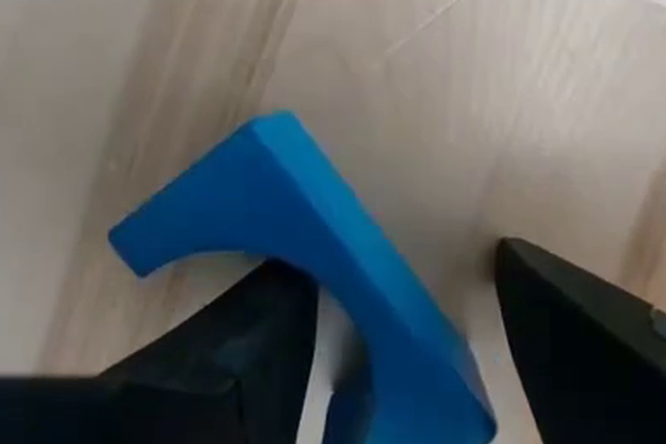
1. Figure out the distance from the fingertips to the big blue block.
roughly 3.5 cm
